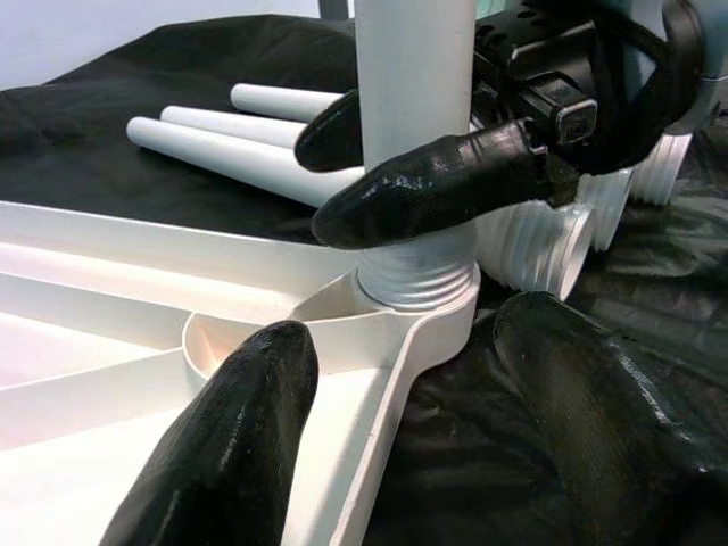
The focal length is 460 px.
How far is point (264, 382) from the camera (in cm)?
7.3
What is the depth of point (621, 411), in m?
0.063
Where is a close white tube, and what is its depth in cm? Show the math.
Position in the image: (269, 167)
Edge pixels: (237, 179), (247, 140)
Span in the image = √((247 - 237)² + (179 - 140)²) = 40 px
Actual span ≈ 2.6 cm
Depth = focal length · actual span / span in the image = 460 · 2.6 / 40 = 29.9 cm
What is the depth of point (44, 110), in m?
0.378
